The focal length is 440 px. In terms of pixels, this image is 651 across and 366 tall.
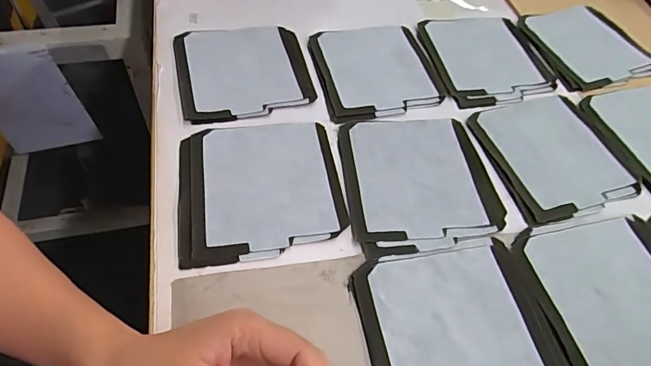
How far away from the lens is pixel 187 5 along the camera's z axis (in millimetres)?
529

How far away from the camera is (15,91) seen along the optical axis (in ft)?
2.196

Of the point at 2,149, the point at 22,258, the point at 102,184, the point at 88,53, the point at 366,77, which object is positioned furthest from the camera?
the point at 102,184

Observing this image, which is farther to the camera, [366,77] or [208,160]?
[366,77]

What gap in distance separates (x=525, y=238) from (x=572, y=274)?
4.4 cm

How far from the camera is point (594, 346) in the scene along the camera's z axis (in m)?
0.324

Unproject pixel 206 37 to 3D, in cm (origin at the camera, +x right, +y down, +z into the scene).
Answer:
(-13.4, -16.4, 49.7)

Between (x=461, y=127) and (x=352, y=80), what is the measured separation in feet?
0.406

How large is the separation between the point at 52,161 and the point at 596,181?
1096 millimetres

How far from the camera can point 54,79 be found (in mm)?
674

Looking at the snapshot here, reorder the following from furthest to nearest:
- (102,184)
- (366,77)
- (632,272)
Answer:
(102,184) → (366,77) → (632,272)

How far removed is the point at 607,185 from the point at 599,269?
0.097 m

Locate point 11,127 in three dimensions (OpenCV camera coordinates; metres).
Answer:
(-0.515, -0.092, 0.726)

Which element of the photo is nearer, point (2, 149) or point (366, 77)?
point (366, 77)

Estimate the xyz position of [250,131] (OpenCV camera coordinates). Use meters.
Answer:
(-0.072, -0.049, 0.427)

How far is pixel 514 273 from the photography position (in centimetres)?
35.4

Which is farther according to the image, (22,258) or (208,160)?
(208,160)

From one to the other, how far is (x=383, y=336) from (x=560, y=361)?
12.7 cm

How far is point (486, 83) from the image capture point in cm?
48.5

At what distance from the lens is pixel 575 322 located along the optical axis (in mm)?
334

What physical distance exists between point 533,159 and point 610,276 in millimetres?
126

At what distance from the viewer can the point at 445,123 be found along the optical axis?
449 millimetres

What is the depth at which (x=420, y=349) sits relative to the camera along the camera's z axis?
0.314 meters
